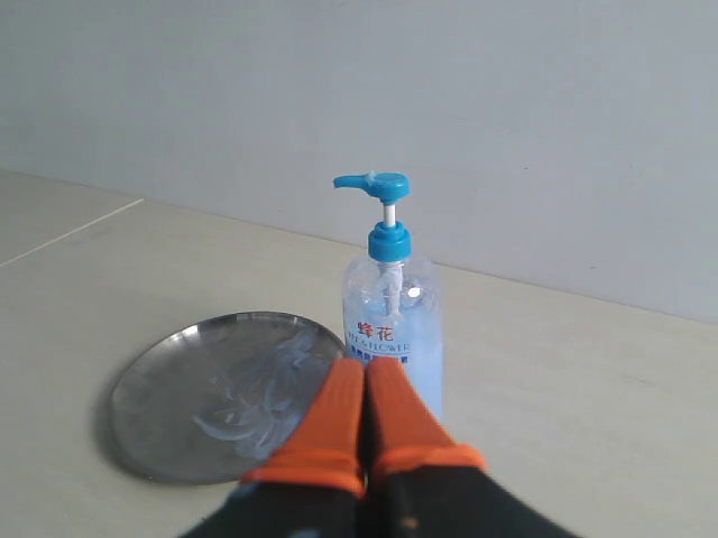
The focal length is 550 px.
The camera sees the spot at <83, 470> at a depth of 527 millimetres.
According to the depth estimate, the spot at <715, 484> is 469 millimetres from the camera.
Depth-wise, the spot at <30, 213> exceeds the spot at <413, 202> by 271 millimetres.
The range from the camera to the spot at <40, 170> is 1258 millimetres.
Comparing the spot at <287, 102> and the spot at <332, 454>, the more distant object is the spot at <287, 102>.
